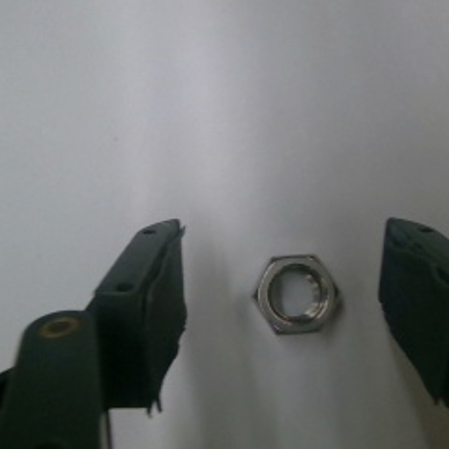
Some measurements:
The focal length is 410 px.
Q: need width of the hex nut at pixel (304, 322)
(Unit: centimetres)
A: approx. 2 centimetres
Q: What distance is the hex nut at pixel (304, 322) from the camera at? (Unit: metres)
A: approx. 0.11 metres
